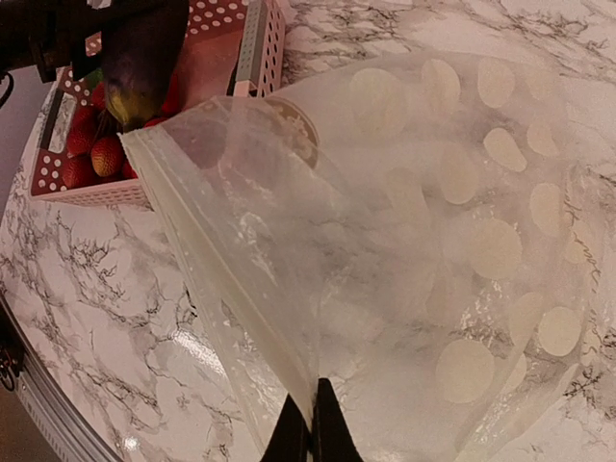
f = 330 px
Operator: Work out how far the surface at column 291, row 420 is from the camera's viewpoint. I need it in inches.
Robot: 3
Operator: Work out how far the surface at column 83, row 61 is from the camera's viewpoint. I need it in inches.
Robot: 9
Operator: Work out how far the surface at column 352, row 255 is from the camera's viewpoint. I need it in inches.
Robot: 10
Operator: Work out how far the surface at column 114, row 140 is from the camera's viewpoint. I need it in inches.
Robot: 11
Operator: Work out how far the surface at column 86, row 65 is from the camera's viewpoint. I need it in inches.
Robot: 9
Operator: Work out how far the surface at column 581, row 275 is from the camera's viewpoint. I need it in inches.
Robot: 7
